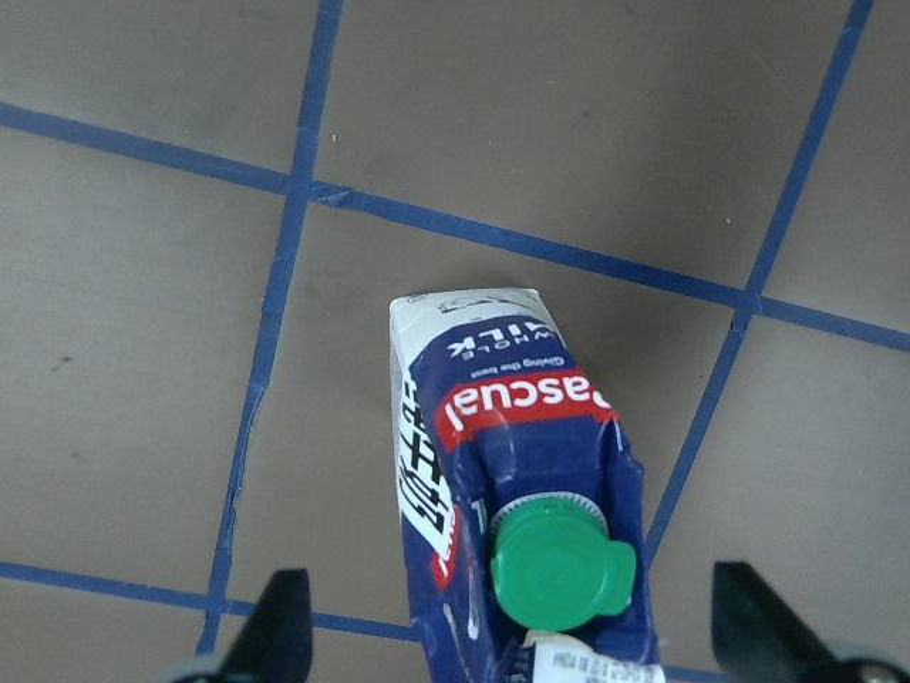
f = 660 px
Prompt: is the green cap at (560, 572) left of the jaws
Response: No

